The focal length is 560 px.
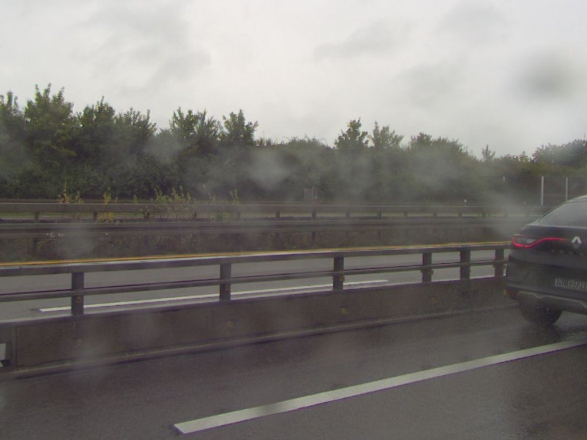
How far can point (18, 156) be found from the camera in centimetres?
3445

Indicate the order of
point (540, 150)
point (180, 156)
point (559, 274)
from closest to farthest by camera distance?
point (559, 274)
point (180, 156)
point (540, 150)

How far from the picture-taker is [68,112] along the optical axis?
36.9 meters

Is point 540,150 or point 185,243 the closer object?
point 185,243

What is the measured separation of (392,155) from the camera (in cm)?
5808

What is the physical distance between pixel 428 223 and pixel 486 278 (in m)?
13.4

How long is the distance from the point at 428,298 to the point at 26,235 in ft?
28.7

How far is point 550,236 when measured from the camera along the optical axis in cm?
575

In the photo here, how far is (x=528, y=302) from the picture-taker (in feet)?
18.9

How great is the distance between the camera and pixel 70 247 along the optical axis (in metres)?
12.0

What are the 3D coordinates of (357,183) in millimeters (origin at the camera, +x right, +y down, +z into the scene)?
(5519, -3256, 52324)

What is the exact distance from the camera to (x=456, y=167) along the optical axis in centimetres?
6480

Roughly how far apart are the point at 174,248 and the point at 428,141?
52.6 meters

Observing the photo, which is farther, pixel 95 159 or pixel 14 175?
pixel 95 159

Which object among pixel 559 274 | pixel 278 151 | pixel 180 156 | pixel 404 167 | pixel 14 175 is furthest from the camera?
pixel 404 167

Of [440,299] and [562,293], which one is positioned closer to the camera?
[562,293]

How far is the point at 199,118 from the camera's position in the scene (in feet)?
146

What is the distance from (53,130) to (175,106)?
1103 cm

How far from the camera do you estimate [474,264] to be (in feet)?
19.7

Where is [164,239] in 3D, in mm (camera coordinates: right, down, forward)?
(-3139, 454, 13435)

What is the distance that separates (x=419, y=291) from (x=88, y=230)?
7687 mm

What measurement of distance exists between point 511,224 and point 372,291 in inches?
66.3

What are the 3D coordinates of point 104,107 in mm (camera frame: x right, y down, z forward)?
(-13606, -7779, 38717)
